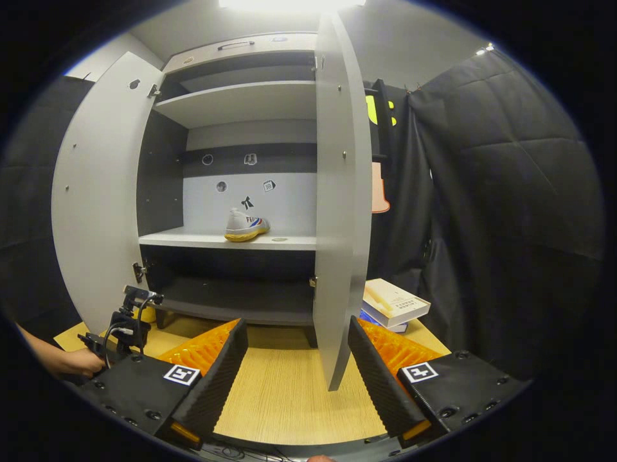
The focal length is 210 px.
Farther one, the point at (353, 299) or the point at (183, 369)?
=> point at (353, 299)
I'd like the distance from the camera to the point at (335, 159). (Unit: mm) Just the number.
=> 232
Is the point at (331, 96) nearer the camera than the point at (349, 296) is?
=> No.
